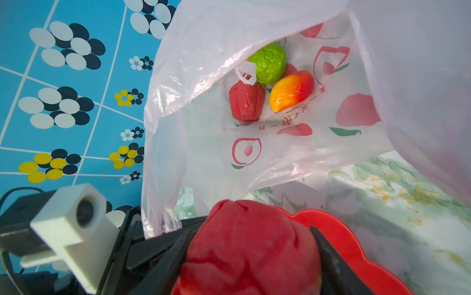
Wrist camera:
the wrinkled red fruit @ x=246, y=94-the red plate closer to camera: red plate
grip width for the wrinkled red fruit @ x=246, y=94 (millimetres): 69
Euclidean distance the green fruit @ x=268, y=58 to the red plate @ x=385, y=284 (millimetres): 317
